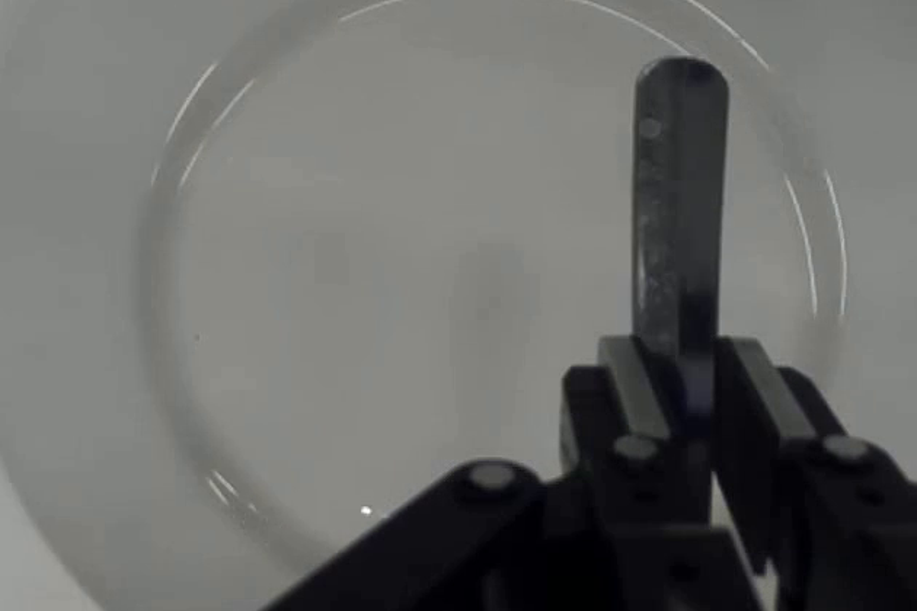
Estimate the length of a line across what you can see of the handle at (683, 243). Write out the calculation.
Actual size ≈ 1.5 cm
Endpoints: (632, 241), (720, 246)
Size in pixels = sqrt((720 - 632)^2 + (246 - 241)^2) = 88 px
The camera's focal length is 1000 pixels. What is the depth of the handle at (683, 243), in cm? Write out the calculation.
Depth = focal length * actual size / size in pixels = 1000 * 1.5 / 88 = 17.0 cm
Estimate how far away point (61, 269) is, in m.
0.249
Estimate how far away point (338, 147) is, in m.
0.248
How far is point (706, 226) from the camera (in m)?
0.166
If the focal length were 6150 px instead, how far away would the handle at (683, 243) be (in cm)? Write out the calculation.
Depth = focal length * actual size / size in pixels = 6150 * 1.5 / 88 = 104.8 cm
